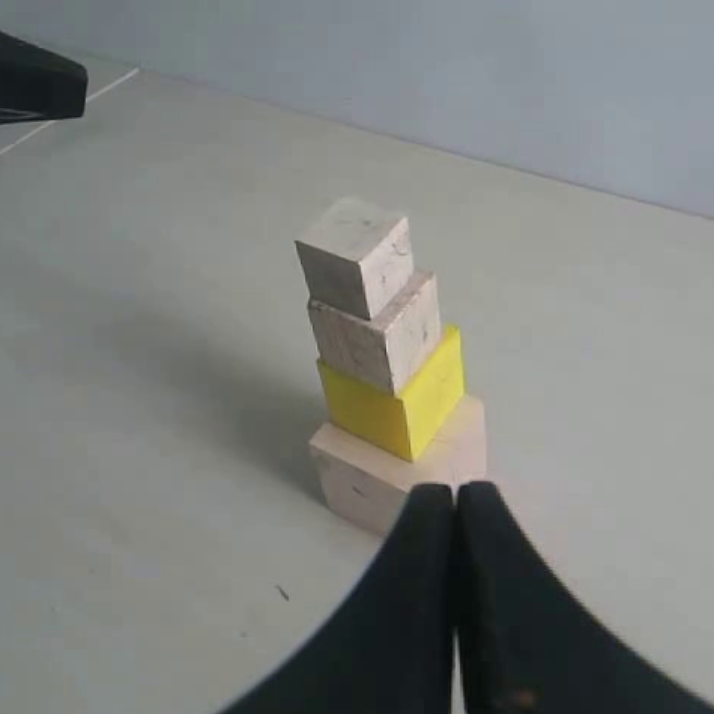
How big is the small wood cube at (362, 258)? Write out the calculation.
Physical size ≈ 5.7 cm
Endpoints: (304, 233), (408, 278)
Size in pixels = √((408 - 304)² + (278 - 233)²) = 113 px
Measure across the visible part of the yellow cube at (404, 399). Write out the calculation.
Physical size ≈ 8.2 cm
Endpoints: (332, 419), (463, 384)
Size in pixels = √((463 - 332)² + (419 - 384)²) = 136 px
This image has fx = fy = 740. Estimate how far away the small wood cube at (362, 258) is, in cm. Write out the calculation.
Distance from the camera = focal length × physical size / size in pixels = 740 × 5.7 / 113 = 37.3 cm
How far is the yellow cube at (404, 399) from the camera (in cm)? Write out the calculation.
Distance from the camera = focal length × physical size / size in pixels = 740 × 8.2 / 136 = 44.6 cm
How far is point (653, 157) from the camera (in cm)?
69.6
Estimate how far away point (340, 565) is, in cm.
48.7
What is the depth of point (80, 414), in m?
0.600
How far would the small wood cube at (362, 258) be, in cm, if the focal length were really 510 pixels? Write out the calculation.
Distance from the camera = focal length × physical size / size in pixels = 510 × 5.7 / 113 = 25.7 cm
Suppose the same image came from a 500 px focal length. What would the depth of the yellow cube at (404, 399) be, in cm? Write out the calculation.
Distance from the camera = focal length × physical size / size in pixels = 500 × 8.2 / 136 = 30.1 cm
